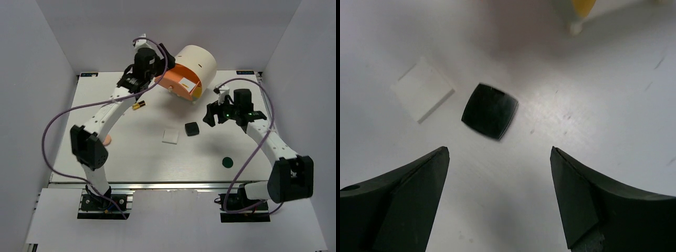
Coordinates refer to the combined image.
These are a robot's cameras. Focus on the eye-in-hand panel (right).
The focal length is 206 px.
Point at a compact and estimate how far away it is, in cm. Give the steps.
Position in the image: (490, 111)
Opposite edges: (468, 101), (511, 122)
Size in pixels = sqrt((511 - 468)**2 + (122 - 101)**2) = 48 px
Physical size ~ 6.9 cm
Distance = focal length * physical size / size in pixels = 206 * 6.9 / 48 = 29.6 cm
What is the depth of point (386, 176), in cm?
9.0
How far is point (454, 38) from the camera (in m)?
0.327
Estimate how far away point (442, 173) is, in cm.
13.6
